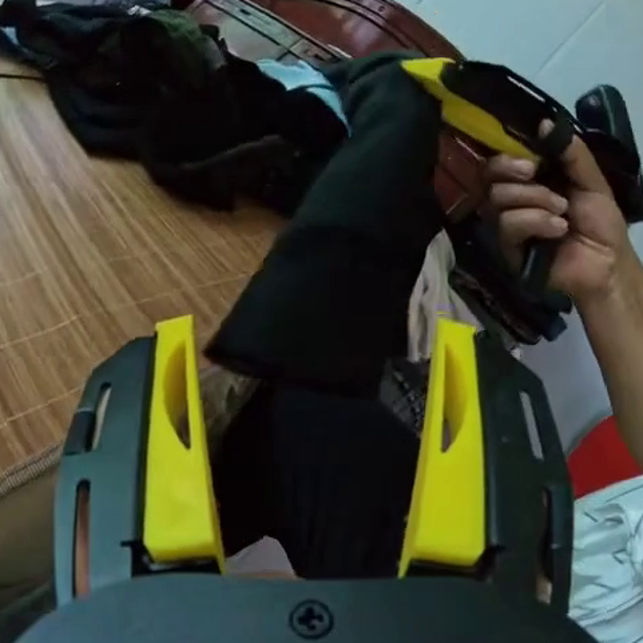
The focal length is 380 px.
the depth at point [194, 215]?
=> 61.7cm
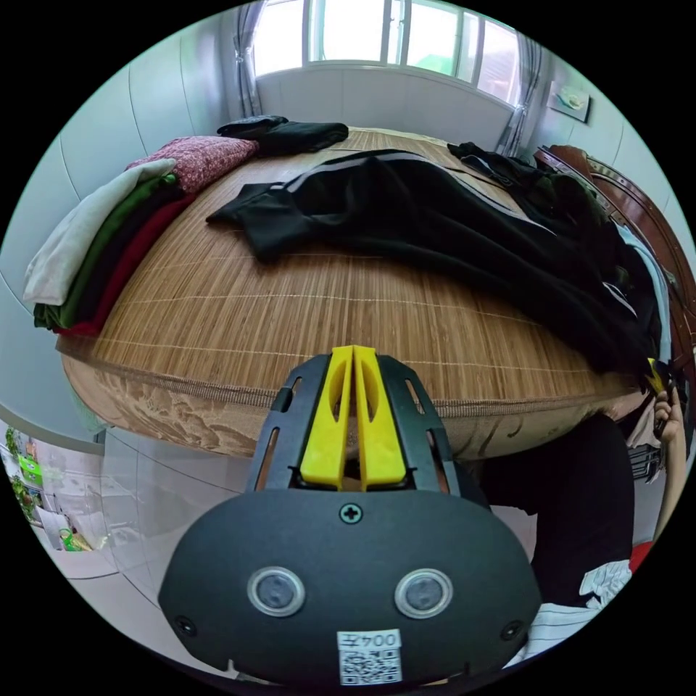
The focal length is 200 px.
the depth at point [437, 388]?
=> 19.2cm
